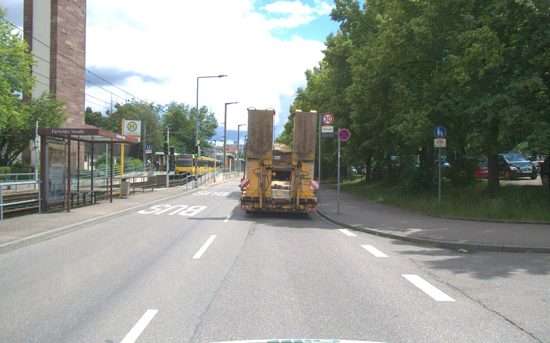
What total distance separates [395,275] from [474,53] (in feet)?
33.5

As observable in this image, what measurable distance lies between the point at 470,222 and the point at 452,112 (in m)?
4.85

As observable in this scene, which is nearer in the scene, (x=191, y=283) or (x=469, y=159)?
(x=191, y=283)

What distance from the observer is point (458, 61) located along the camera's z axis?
16.4m

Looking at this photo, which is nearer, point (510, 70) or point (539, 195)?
point (510, 70)

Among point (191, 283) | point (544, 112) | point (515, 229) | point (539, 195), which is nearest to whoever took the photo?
point (191, 283)

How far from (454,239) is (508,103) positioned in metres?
4.89

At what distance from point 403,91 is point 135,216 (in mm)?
10325

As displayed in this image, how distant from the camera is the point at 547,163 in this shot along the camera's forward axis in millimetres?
14864

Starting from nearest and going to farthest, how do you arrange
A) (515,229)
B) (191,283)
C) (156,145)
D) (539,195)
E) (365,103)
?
(191,283)
(515,229)
(539,195)
(365,103)
(156,145)

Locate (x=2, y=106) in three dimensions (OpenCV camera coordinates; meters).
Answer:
(-18.92, -4.08, 31.56)

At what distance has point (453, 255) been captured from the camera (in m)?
9.10

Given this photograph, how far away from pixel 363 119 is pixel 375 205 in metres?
3.85

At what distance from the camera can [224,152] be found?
195 feet

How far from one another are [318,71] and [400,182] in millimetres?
15508

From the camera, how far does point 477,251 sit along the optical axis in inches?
373

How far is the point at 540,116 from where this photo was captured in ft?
41.6

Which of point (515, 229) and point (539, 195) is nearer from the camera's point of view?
point (515, 229)

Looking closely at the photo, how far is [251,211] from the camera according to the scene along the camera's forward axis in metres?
14.5

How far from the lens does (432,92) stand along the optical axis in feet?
52.8

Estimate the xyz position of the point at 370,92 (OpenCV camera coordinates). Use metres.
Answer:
(3.49, -2.78, 17.72)

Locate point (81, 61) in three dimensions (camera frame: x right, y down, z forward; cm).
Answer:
(-2291, -1181, 5347)

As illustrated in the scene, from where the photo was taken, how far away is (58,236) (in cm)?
997
